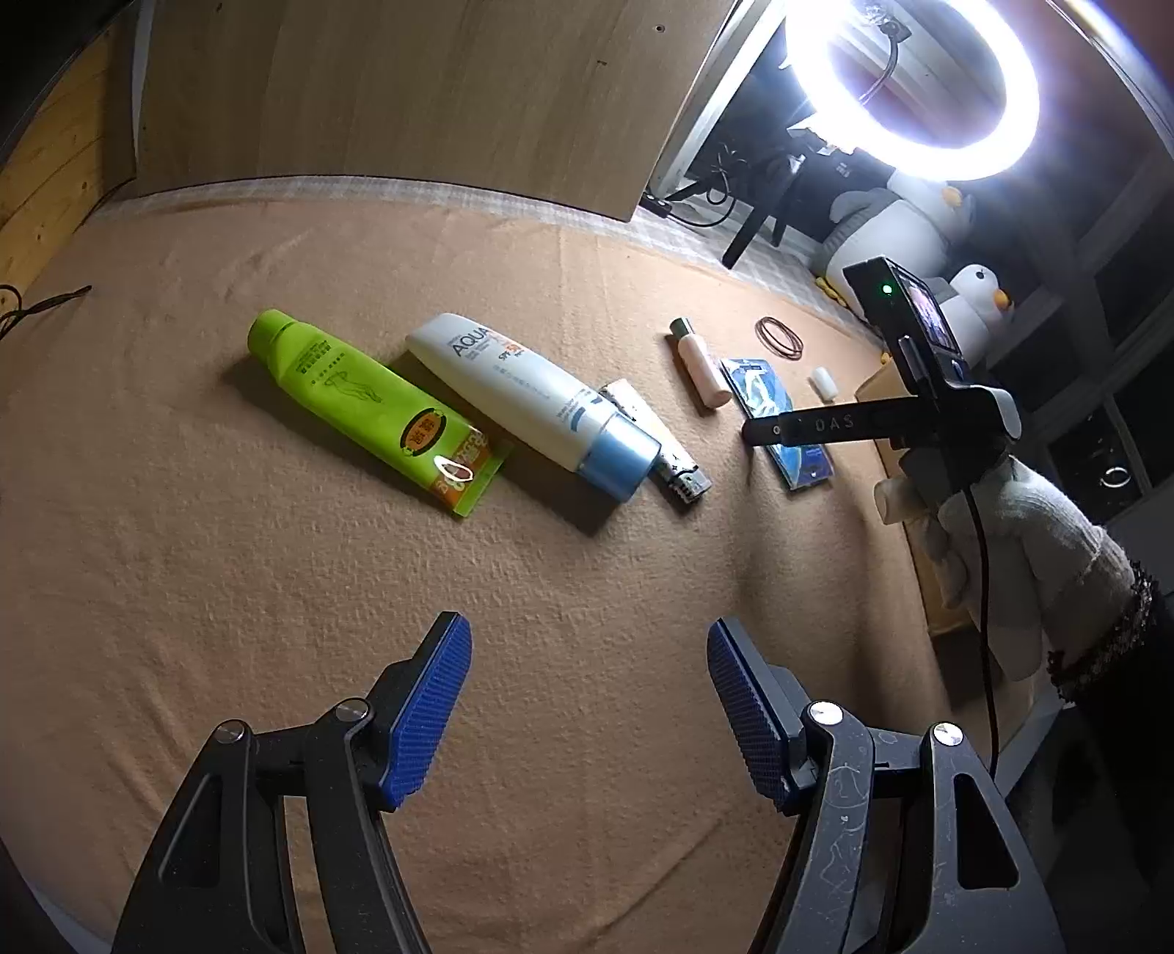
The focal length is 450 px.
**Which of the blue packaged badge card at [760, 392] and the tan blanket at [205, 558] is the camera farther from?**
blue packaged badge card

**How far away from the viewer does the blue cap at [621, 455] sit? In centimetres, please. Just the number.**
21.2

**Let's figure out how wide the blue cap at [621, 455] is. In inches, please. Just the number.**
1.1

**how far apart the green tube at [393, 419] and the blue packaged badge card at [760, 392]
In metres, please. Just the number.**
0.252

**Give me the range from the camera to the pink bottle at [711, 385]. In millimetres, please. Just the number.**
280

